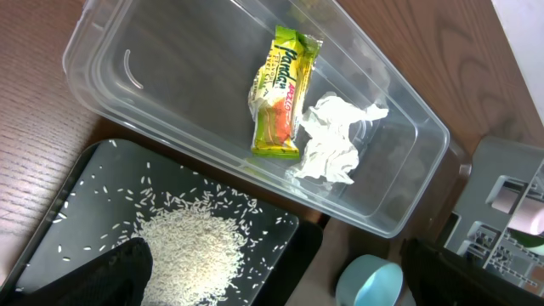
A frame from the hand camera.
Operator: Report the horizontal and vertical correction that brings the gripper in line with the snack wrapper located at (278, 90).
Robot: right: 0.2 inches, up: 0.5 inches
Operator: please estimate depth for the snack wrapper located at (278, 90)
Robot: 9.9 inches
Operator: State the lateral offset of the black tray located at (110, 166) with respect to the gripper tips.
Robot: left: 5.5 inches
Operator: What distance along the pointing axis separates the jaws from the black tray located at (110, 166)?
Robot: 5.4 inches
